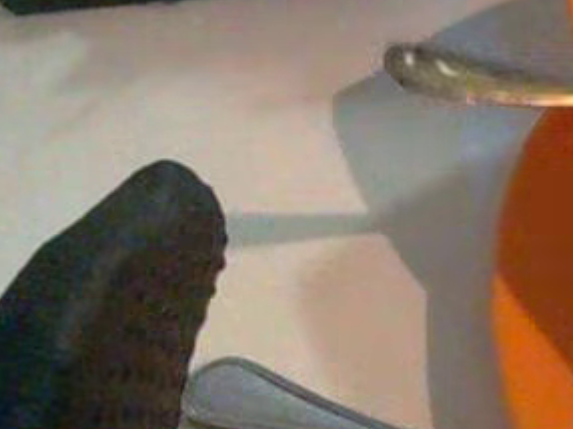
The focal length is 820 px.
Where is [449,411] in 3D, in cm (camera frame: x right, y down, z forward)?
(3.9, 4.7, 19.4)

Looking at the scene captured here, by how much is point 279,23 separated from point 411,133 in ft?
0.422

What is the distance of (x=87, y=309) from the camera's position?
0.073 metres

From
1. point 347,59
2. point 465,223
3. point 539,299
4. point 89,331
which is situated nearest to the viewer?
point 89,331

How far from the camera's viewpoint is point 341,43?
354 mm

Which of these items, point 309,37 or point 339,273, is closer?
point 339,273

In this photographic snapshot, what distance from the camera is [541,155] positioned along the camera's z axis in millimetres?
222

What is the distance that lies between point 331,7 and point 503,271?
217 millimetres

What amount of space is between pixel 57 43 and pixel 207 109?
13.7 centimetres

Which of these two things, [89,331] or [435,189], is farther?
[435,189]

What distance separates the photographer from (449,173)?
261mm

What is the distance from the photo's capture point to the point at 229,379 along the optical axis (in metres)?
0.228

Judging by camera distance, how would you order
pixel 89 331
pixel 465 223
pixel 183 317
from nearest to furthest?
pixel 89 331
pixel 183 317
pixel 465 223

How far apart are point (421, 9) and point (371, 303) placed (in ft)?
0.581

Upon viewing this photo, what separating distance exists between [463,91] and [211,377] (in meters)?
0.109

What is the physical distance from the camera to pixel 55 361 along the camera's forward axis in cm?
6.8

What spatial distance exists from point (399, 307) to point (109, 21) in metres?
0.281

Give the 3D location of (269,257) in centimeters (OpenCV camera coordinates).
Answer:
(-0.5, 1.3, 26.1)

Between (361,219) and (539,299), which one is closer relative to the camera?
(539,299)

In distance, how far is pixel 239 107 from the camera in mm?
336

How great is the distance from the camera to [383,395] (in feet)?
0.675

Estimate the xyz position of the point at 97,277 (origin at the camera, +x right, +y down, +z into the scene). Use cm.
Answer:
(-1.7, 0.5, 7.7)

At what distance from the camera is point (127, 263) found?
80mm
